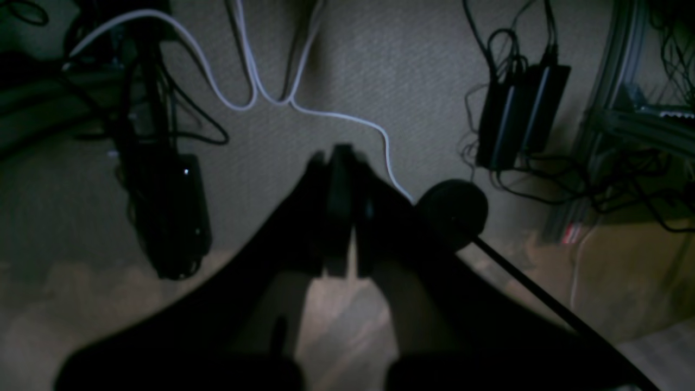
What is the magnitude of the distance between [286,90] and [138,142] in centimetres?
24.3

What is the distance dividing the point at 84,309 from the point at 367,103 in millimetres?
668

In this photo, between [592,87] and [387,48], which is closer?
[387,48]

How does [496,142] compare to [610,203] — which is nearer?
[496,142]

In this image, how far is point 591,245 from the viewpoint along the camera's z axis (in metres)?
0.889

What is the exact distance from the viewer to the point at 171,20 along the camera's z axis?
1.388 ft

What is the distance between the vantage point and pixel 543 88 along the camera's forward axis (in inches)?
22.79

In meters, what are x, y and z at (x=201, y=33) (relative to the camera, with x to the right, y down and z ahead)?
(-0.218, -0.241, 0.440)

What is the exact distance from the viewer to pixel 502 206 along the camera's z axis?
734 millimetres

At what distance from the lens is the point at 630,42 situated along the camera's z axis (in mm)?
618

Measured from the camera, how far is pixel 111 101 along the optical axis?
444 mm

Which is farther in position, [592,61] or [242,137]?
[592,61]

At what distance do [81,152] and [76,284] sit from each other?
259 millimetres

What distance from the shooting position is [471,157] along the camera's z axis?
2.130 feet

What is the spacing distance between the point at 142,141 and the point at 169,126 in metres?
0.045

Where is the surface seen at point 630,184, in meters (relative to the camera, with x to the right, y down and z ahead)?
(0.785, -0.032, 0.818)

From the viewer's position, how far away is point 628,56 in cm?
63.2
